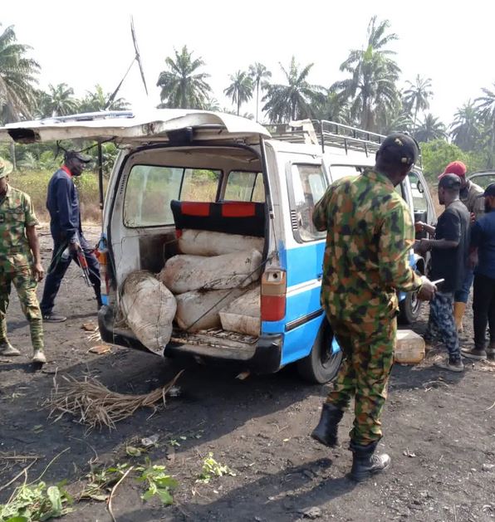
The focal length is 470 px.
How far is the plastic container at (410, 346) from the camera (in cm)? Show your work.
Edges: (410, 329), (410, 364)
Real size ≈ 34.8 cm
Size in the image = 364 - 329 = 35 px
Distance = focal length * real size / size in the image = 470 * 34.8 / 35 = 467.3 cm
